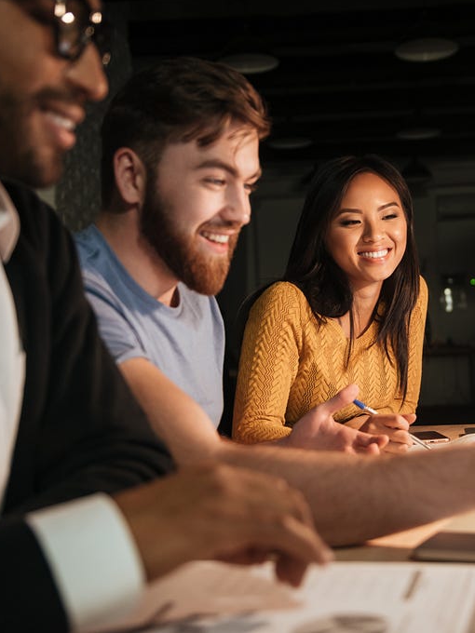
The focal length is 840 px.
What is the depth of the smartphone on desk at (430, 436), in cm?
212.1
